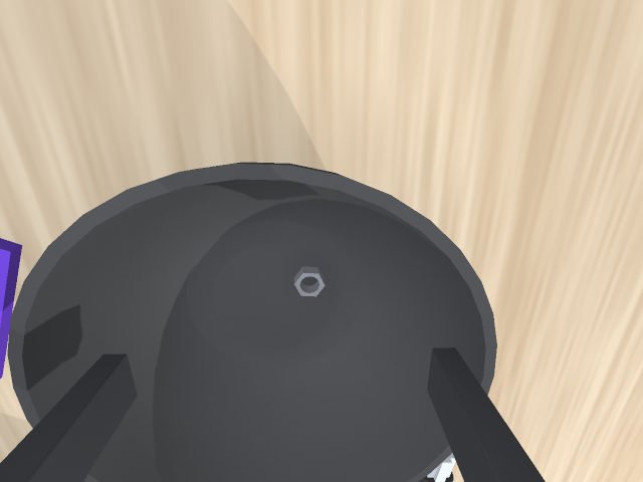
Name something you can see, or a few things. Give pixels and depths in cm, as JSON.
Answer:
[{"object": "bowl", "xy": [250, 329], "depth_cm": 13.7}, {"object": "nut", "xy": [310, 288], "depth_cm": 12.9}]

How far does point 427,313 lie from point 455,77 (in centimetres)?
7.5

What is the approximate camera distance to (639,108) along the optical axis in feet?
0.38

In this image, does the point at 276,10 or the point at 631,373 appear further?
the point at 631,373

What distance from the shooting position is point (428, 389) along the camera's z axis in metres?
0.10

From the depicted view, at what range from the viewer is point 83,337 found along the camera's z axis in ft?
0.32

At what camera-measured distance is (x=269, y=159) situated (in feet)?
0.38

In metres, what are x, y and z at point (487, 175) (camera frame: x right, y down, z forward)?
(0.059, -0.023, 0.122)

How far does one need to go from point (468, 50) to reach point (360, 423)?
13.2cm

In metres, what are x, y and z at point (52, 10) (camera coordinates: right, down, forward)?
(-0.073, -0.063, 0.094)

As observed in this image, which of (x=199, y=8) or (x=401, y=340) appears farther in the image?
(x=401, y=340)

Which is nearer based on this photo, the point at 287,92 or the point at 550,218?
the point at 287,92

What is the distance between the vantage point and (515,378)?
16.5 cm

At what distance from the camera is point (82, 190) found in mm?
114

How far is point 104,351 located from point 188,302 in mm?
30

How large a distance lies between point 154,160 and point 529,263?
0.14 meters

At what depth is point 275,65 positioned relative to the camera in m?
0.10

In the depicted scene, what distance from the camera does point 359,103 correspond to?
0.11 metres
